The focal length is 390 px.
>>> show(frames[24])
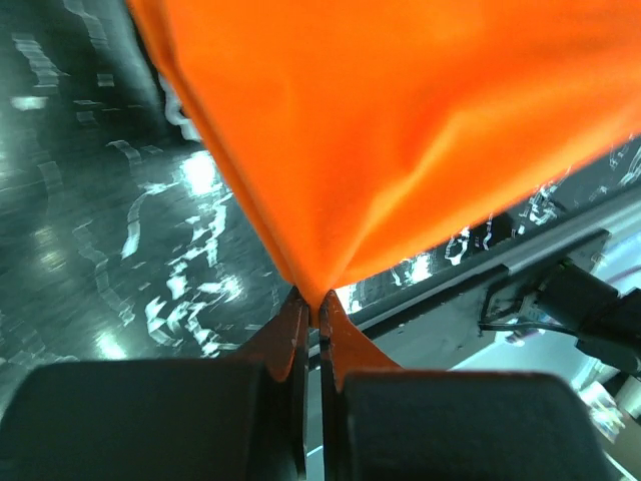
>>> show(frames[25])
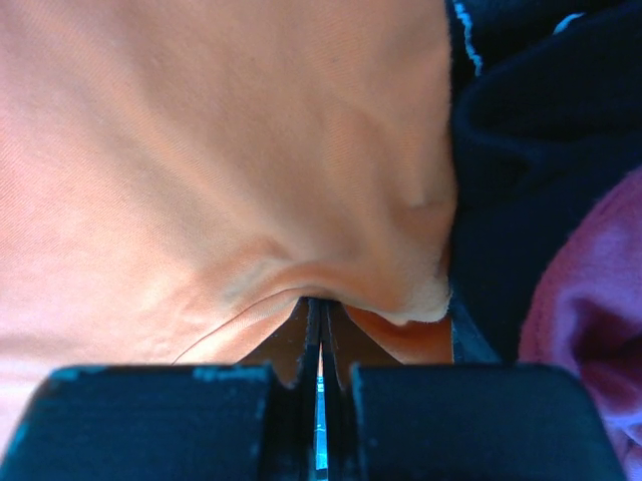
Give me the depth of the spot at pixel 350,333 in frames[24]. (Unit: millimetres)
98 mm
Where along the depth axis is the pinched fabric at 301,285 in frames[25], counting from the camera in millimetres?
133 mm
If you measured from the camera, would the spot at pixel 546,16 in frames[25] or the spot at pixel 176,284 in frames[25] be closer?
the spot at pixel 546,16 in frames[25]
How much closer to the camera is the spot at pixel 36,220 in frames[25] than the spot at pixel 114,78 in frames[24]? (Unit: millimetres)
32 mm
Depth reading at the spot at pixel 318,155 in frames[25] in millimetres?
102 mm
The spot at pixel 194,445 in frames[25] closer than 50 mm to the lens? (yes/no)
yes
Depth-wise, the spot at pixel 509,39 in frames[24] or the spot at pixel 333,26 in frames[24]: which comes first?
the spot at pixel 333,26 in frames[24]
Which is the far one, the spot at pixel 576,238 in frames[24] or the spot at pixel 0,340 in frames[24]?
the spot at pixel 576,238 in frames[24]
